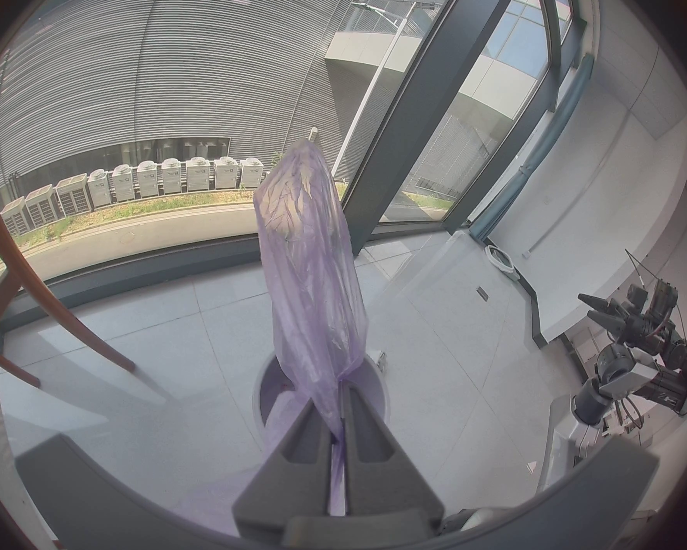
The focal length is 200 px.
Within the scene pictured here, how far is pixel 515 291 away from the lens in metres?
1.844

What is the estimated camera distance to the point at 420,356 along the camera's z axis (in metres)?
0.716

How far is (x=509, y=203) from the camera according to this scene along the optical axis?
6.222ft

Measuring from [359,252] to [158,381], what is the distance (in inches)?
35.97

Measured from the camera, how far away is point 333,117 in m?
0.527

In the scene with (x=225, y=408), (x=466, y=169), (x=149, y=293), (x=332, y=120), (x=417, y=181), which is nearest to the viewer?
(x=225, y=408)

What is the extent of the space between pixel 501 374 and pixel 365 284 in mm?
909

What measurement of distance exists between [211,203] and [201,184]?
71 millimetres

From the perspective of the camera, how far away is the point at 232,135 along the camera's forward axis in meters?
0.408

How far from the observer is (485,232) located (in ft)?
7.181

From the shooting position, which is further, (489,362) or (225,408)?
(489,362)

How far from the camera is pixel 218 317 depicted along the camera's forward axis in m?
0.498

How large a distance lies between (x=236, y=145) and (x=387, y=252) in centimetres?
88.4

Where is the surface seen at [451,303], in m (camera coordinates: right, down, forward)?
(0.611, 0.159, 1.055)

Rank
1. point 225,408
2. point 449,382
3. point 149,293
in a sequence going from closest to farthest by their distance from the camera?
point 225,408
point 149,293
point 449,382

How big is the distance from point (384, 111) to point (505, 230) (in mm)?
2606

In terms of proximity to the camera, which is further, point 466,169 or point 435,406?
point 466,169

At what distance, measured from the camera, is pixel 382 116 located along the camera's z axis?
1.994ft

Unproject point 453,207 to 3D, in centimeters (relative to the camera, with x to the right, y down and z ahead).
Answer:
(107.6, -65.4, 178.7)

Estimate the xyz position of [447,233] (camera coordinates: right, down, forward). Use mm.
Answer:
(1062, -422, 1905)

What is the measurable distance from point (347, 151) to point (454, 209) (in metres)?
1.568

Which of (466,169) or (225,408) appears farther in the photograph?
(466,169)

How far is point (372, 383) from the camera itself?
0.344m
